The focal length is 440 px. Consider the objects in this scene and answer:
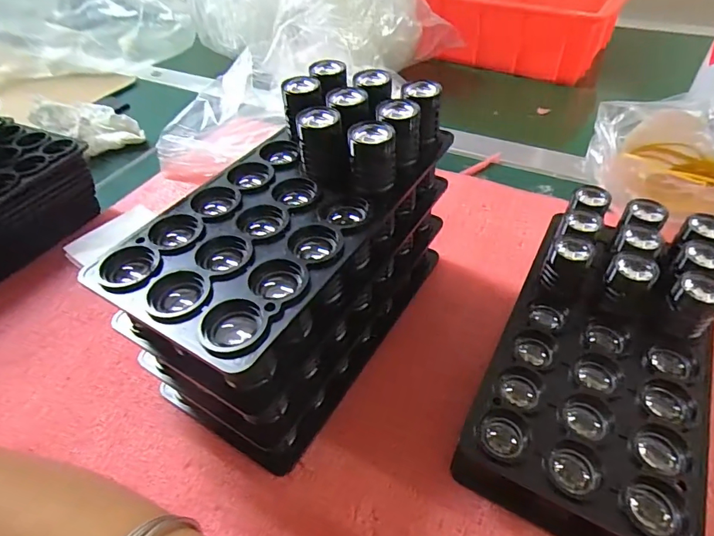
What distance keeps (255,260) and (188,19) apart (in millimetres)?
524

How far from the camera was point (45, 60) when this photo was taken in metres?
0.67

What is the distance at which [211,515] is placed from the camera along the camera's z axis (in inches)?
8.89

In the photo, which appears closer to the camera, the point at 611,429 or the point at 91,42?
the point at 611,429

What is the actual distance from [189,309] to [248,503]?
115 millimetres

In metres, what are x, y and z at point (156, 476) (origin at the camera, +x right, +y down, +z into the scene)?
(-0.108, 0.113, 0.241)

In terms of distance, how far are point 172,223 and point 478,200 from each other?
264 millimetres

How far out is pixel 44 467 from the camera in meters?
0.21

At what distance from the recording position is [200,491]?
0.768 feet

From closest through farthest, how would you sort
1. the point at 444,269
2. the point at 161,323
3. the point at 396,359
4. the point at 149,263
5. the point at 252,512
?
the point at 161,323 → the point at 149,263 → the point at 252,512 → the point at 396,359 → the point at 444,269

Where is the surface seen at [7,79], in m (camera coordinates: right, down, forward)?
(-0.474, -0.255, 0.603)

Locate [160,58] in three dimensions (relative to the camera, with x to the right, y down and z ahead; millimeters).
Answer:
(-298, -317, 674)

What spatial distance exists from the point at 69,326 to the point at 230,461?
6.42 inches

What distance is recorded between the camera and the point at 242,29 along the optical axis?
54.6 cm

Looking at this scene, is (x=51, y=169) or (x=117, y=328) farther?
(x=51, y=169)

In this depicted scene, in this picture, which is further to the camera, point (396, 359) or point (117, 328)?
point (396, 359)

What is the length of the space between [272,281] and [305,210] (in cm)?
4.8

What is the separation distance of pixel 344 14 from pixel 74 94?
0.32 m

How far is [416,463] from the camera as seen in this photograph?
0.24 m

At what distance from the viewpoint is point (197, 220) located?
223 millimetres

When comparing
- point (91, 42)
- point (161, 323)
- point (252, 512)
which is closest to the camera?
point (161, 323)

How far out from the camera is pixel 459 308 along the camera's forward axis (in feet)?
1.00

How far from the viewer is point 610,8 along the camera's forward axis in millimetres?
564
